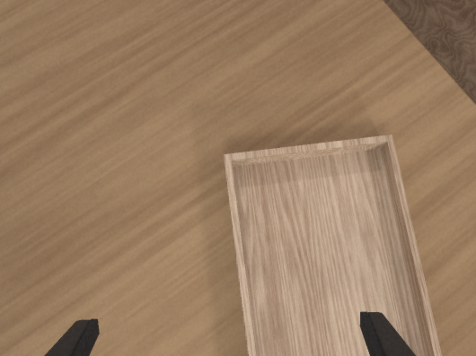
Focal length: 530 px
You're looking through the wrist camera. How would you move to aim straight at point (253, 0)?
Right by 0.8 cm; up by 7.6 cm.
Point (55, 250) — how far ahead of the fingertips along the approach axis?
19.8 cm.
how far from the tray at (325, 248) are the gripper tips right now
22.4 cm.
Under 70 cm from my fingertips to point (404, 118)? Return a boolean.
True
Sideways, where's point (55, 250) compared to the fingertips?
Left by 12.0 cm.
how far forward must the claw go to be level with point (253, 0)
30.1 cm.
